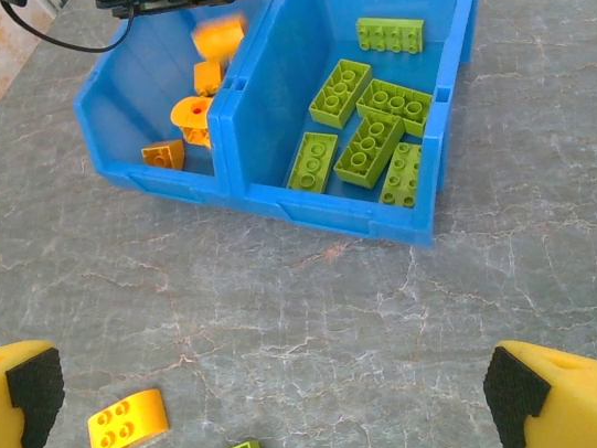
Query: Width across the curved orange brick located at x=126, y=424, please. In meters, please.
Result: About 0.034m.
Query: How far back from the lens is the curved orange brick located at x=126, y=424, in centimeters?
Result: About 32.2cm.
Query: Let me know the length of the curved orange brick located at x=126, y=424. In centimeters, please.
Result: About 6.0cm.
